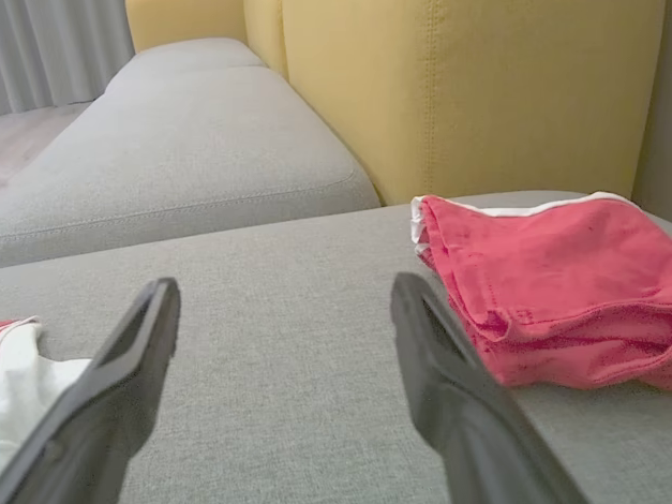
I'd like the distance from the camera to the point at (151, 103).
110.6 cm
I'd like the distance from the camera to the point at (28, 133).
272.8 cm
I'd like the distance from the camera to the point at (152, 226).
64.3 cm
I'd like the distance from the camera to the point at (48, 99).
340.7 cm
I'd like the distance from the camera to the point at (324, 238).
44.0 cm
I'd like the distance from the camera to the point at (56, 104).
342.8 cm
